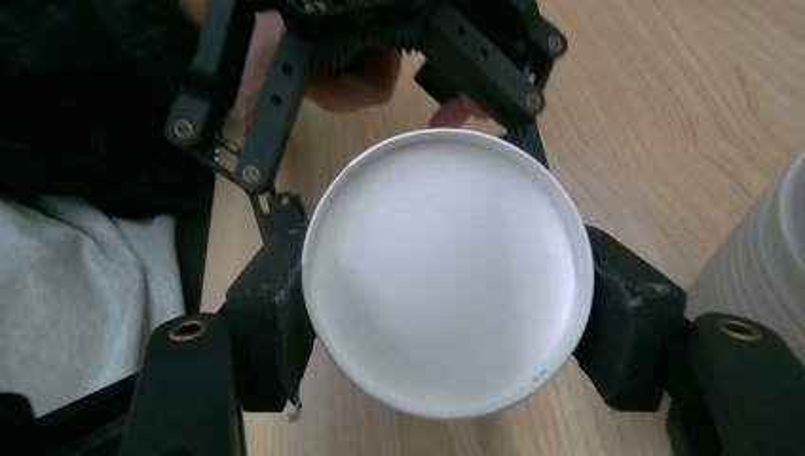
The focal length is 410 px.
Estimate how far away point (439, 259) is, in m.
0.078
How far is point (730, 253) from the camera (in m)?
0.118
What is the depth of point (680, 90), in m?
0.245
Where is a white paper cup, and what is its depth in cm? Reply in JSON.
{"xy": [449, 257], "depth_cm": 7.8}
